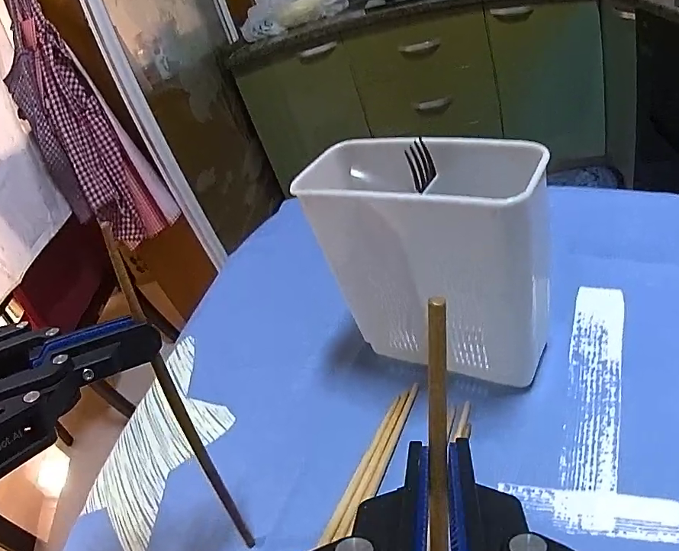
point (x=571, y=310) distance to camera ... 334 mm
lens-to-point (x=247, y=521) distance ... 295 mm
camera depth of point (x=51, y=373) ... 154 mm
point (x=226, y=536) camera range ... 291 mm
